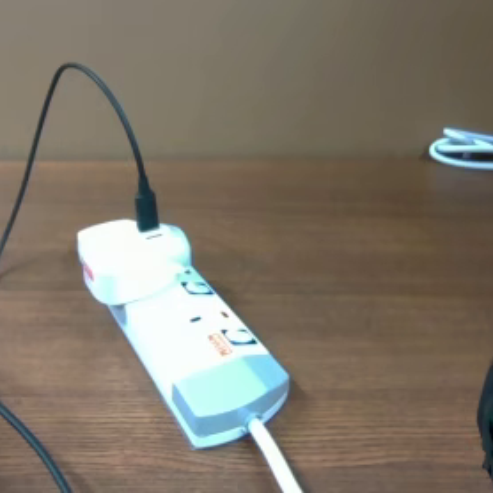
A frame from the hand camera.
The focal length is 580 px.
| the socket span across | 7 cm |
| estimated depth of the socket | 35 cm |
